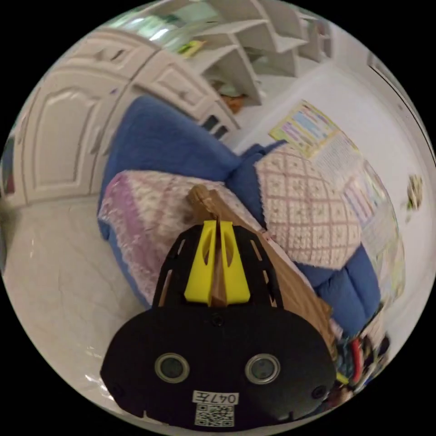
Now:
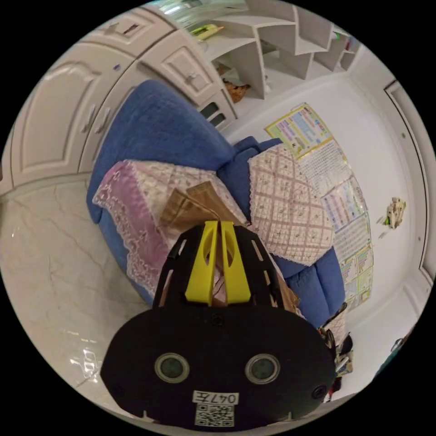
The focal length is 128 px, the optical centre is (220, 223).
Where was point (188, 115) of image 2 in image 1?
[178, 121]
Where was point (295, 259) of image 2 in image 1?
[322, 264]
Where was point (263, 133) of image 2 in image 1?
[268, 139]
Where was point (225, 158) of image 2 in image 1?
[229, 165]
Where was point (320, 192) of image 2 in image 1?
[337, 186]
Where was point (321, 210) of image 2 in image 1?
[342, 205]
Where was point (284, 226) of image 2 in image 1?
[305, 229]
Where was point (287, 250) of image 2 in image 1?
[311, 255]
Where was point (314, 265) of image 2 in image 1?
[344, 267]
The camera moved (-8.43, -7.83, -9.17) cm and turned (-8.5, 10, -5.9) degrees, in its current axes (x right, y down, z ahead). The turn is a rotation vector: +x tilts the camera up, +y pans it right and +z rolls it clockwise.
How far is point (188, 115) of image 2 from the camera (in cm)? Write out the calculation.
Same point in image 1: (178, 121)
Lens distortion: too large to triangulate
Depth ≈ 44.7 cm
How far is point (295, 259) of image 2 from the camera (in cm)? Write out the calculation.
Same point in image 1: (322, 264)
Lens distortion: too large to triangulate
Depth ≈ 132.9 cm
